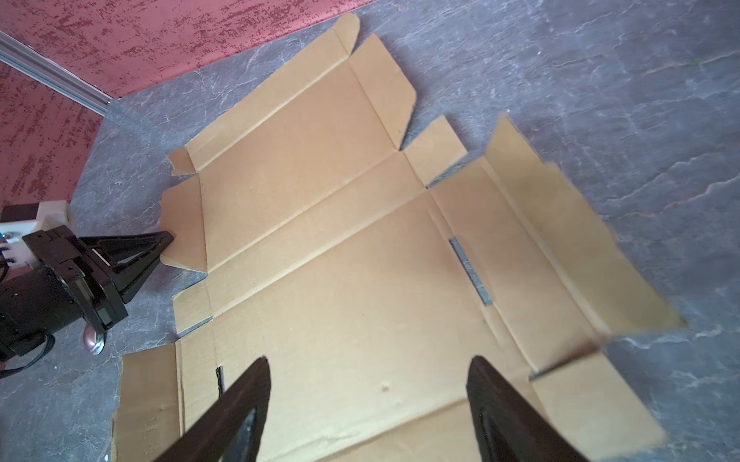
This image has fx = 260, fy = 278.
Is the fingertip distance to the cardboard located at (x=309, y=218) shorter than 38 cm? (yes/no)

Yes

